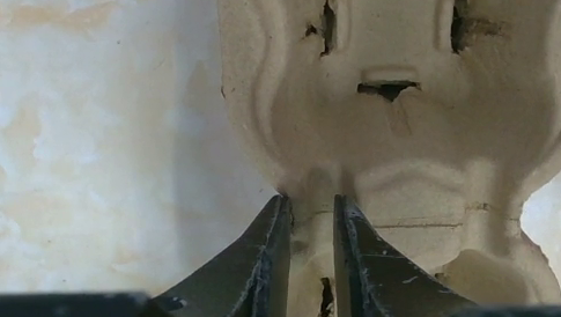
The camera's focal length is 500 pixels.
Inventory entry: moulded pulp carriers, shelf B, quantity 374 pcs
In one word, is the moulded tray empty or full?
Empty
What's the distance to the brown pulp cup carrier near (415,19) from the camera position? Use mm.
162 millimetres
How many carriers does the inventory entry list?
374 pcs
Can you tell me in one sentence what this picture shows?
Two dark gripper fingers reach towards a brown moulded-pulp tray lying on a pale, marbled surface.
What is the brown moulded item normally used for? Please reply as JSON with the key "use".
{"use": "holding and carrying cups of drink"}
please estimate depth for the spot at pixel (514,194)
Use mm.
142 millimetres
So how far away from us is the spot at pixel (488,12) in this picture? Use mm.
150 millimetres
